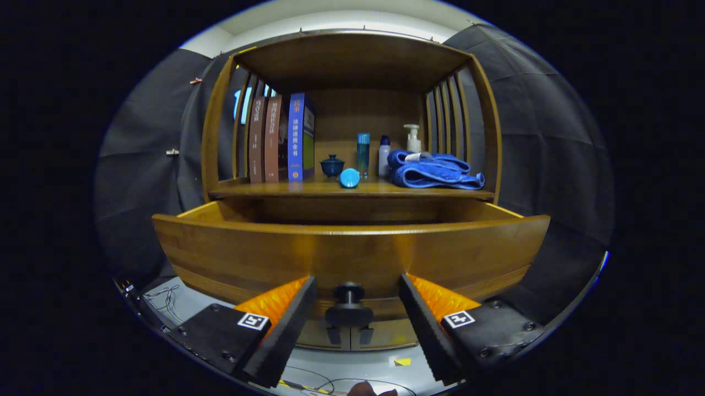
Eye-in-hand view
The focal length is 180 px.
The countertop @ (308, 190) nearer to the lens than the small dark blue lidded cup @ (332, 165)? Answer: yes
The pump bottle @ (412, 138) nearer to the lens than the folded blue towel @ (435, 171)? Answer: no
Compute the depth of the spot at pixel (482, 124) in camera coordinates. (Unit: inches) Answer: 28.0 inches
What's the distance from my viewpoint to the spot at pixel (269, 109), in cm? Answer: 37.3 centimeters
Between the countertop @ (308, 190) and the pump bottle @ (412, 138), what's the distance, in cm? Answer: 38.5 centimeters
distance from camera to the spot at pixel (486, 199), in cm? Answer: 27.9 centimeters
